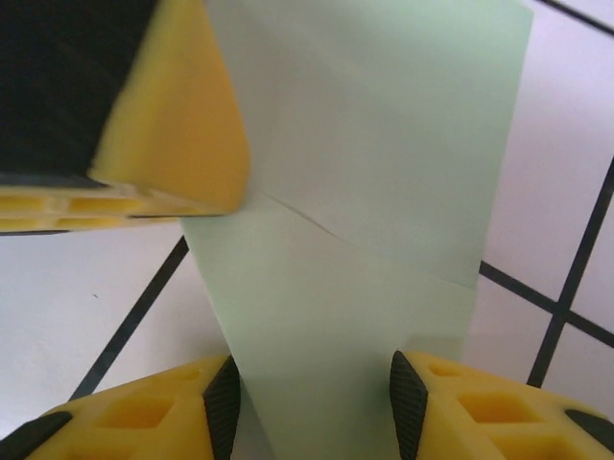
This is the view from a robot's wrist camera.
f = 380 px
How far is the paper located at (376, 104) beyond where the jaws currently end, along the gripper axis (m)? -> 0.06m
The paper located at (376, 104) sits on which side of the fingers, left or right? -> Right
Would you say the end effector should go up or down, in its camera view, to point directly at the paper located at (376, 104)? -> Up
